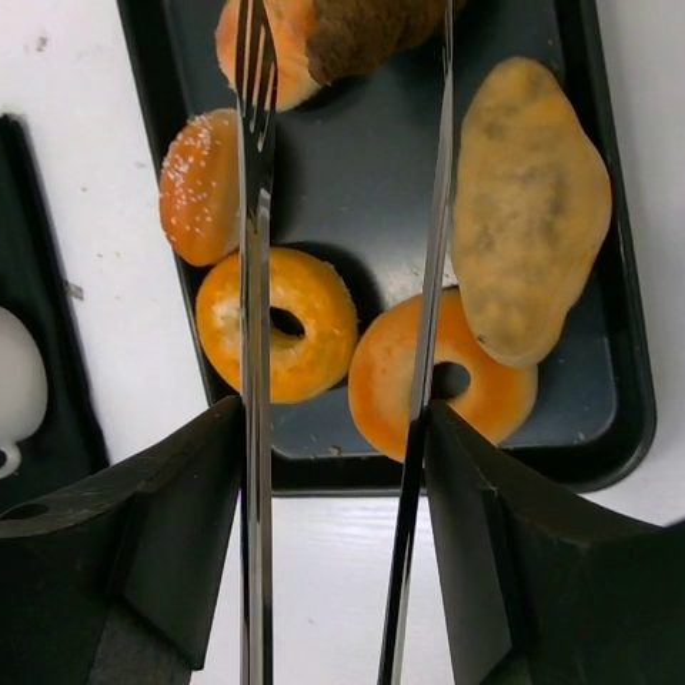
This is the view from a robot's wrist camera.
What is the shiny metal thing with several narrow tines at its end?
It is a fork.
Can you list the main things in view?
Breads, a dark tray, a fork, another metal utensil, black gripper fingers, a black cloth and a white object.
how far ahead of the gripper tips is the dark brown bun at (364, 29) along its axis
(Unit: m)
0.162 m
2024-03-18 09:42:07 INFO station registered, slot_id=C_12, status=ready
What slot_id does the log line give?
The log line gives the slot_id as C_12.
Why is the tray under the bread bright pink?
It isn't pink; it's dark grey or black.
